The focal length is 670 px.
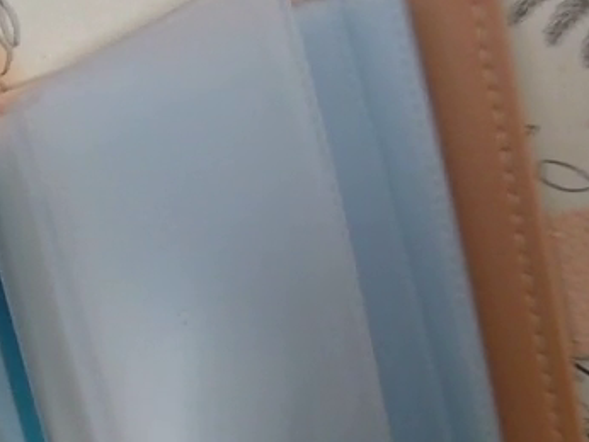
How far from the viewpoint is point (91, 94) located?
0.116m

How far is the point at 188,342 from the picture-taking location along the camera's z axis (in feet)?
0.367

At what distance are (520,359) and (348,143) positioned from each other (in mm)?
42

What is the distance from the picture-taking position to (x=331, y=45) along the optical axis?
103mm

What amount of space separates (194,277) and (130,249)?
0.043 ft

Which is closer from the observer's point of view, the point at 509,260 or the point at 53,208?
the point at 509,260

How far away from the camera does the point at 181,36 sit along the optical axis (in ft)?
0.360

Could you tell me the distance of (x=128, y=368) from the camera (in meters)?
0.117

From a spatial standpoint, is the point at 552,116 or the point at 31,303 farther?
the point at 31,303

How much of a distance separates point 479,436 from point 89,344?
69 mm

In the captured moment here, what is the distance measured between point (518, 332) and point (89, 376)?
75mm

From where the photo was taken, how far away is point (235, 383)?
109mm

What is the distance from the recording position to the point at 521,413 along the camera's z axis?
9.9 centimetres

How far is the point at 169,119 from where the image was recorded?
4.34 inches

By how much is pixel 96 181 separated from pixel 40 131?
0.57 inches

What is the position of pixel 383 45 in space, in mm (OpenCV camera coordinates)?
(13, -26, 100)

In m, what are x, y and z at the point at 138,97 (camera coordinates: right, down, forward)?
(-0.025, -0.020, 0.112)

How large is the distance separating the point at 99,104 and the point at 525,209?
2.78 inches

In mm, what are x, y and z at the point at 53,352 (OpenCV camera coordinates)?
(-44, 24, 124)

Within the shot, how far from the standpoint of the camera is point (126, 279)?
0.380 ft
